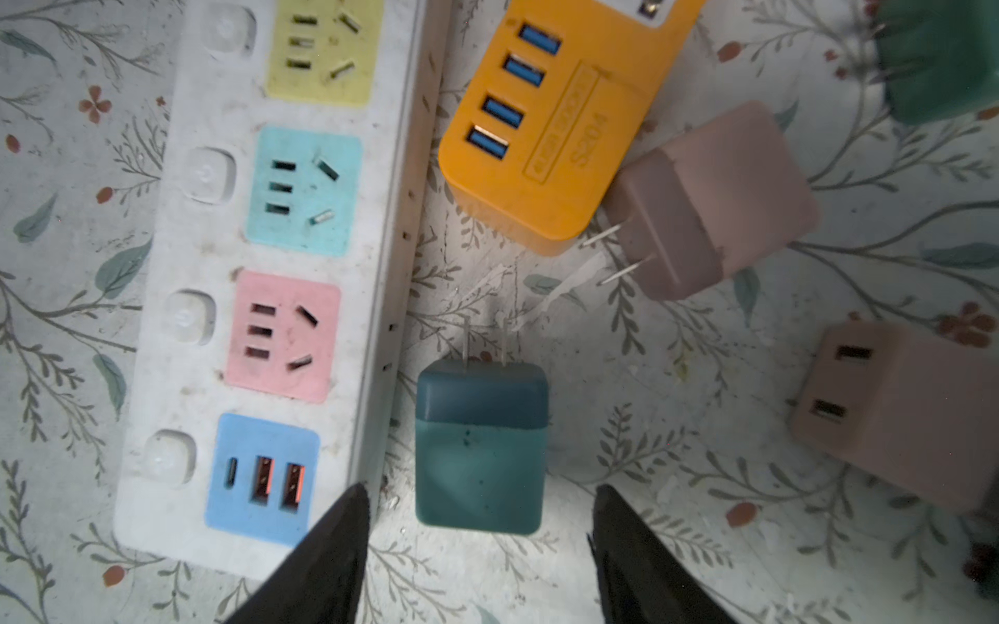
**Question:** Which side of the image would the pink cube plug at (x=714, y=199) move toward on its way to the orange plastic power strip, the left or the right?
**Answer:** left

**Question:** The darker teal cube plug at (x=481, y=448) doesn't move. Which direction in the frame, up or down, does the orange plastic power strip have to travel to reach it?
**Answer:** down

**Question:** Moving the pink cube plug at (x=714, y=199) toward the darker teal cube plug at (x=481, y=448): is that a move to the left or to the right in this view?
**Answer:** left

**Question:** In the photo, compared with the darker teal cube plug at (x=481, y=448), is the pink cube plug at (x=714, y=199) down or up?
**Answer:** up

